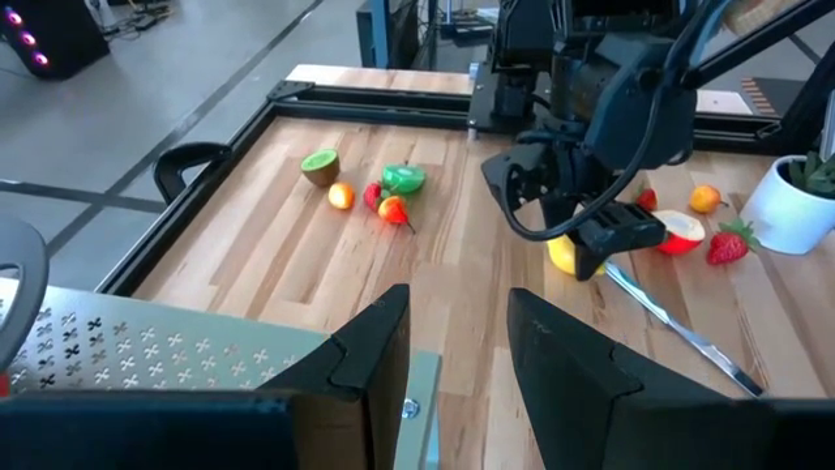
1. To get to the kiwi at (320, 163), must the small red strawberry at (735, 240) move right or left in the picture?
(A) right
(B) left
B
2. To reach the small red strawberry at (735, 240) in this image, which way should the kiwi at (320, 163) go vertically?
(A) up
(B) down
B
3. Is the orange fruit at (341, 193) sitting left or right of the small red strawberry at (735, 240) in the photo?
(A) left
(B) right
A
